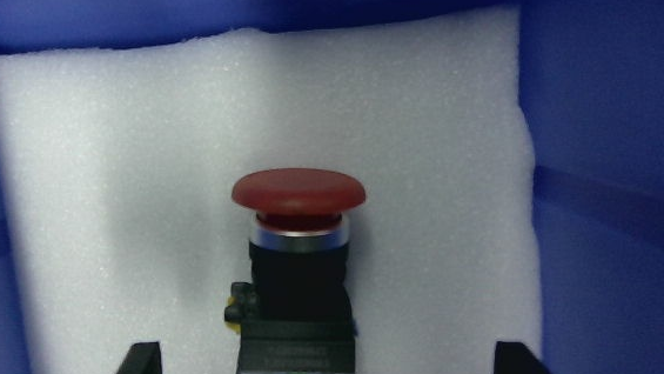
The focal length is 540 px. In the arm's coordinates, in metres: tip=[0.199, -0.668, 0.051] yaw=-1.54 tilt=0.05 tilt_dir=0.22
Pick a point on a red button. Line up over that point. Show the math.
Red button: pixel (299, 274)
Where the gripper would land: (333, 353)
Offset right in the picture ≈ -0.009 m
Offset up in the picture ≈ 0.025 m
Picture right, in the arm's axes = (cos(yaw), sin(yaw)) = (cos(-1.54), sin(-1.54)) = (0.031, -1.000)
Picture up, in the arm's axes = (-sin(yaw), cos(yaw)) = (1.000, 0.031)
Move = offset right * picture right + offset up * picture up = -0.009 * (0.031, -1.000) + 0.025 * (1.000, 0.031) = (0.025, 0.010) m
New position = tip + move = (0.199, -0.668) + (0.025, 0.010) = (0.224, -0.658) m
Distance to move = sqrt(0.025^2 + 0.010^2) = 0.027 m
Already lined up (within 0.02 m)? 0.027 >= 0.02, so no
